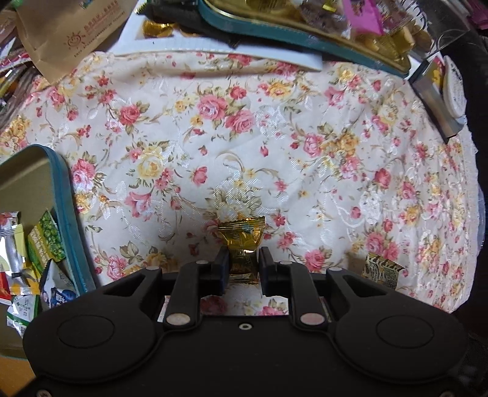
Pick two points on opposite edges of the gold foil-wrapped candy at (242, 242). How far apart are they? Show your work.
True span ~ 4.4 cm
Endpoints: (240, 219), (248, 283)
Span in the image = sqrt((248 - 240)**2 + (283 - 219)**2) = 64 px
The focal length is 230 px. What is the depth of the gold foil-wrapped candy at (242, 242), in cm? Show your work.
Distance from the camera = focal length * true span / span in the image = 230 * 4.4 / 64 = 15.8 cm
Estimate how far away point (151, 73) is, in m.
0.18
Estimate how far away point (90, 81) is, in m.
0.15
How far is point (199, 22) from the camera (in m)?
0.17
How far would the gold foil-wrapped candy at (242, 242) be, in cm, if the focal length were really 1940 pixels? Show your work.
Distance from the camera = focal length * true span / span in the image = 1940 * 4.4 / 64 = 133.4 cm
